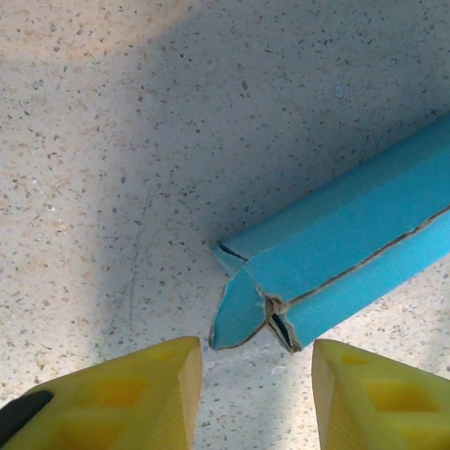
lateral/vertical alignment correction for the teal box @ column 434, row 168
(Unit: cm) Say it as you would aloud.
Right: eight centimetres, up: two centimetres
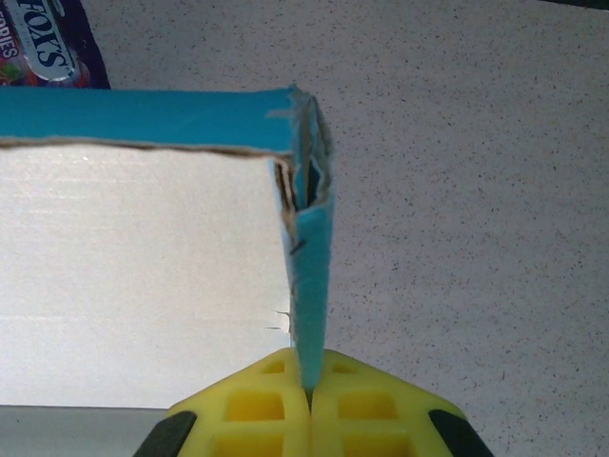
lateral/vertical alignment correction for the purple packet @ column 49, row 49
(Unit: cm) Say it as you would aloud.
Left: twenty-three centimetres, up: seven centimetres
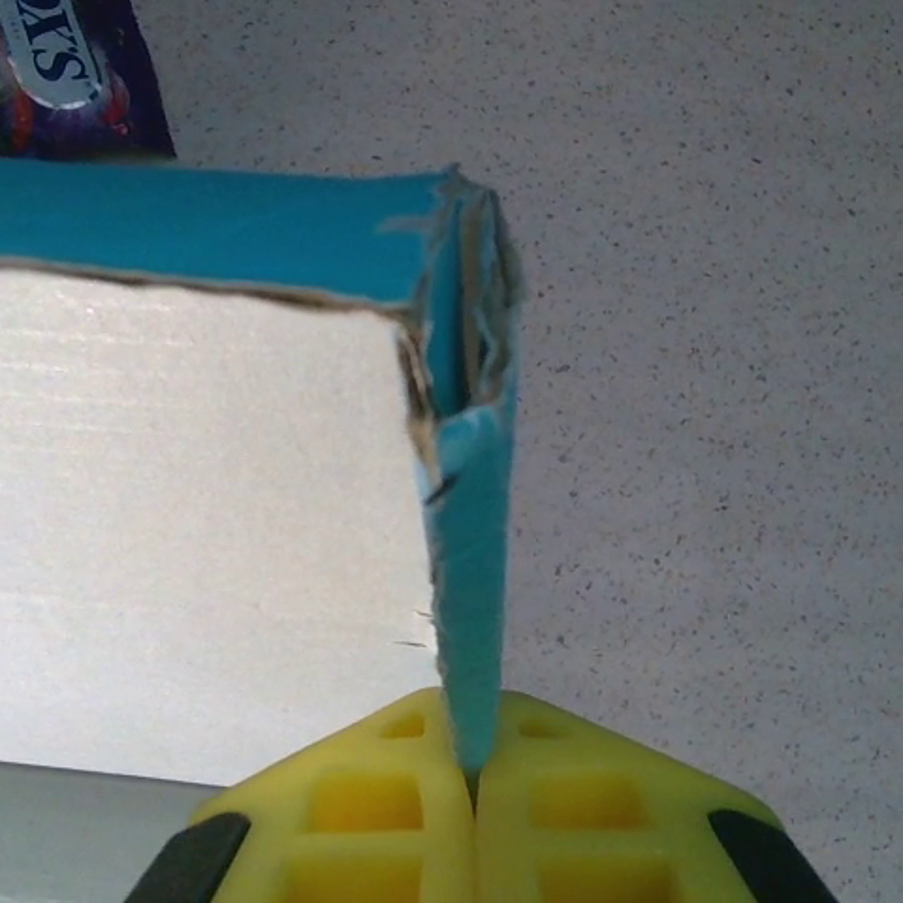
lateral/vertical alignment correction for the candy packet @ column 46, row 79
(Unit: cm) Say it as you would aloud.
Left: nineteen centimetres, up: eight centimetres
